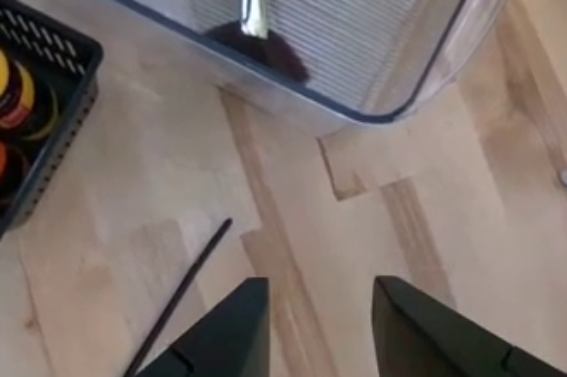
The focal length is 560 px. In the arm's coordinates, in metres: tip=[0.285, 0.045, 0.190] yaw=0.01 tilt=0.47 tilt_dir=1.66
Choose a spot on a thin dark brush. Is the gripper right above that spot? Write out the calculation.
Thin dark brush: pixel (186, 281)
Going straight down, the gripper lands at: (315, 287)
Gap right in the image ~ -0.070 m
Gap up in the image ~ 0.003 m
Image right, in the arm's axes = (cos(yaw), sin(yaw)) = (cos(0.01), sin(0.01)) = (1.000, 0.010)
Image up, in the arm's axes = (-sin(yaw), cos(yaw)) = (-0.010, 1.000)
Move = gap right * image right + gap up * image up = -0.070 * (1.000, 0.010) + 0.003 * (-0.010, 1.000) = (-0.070, 0.002) m
Goal = tip + move = (0.285, 0.045) + (-0.070, 0.002) = (0.215, 0.047) m
Distance to move = sqrt((-0.070)**2 + 0.002**2) = 0.070 m
Lined up (within 0.02 m)? 0.070 >= 0.02, so no
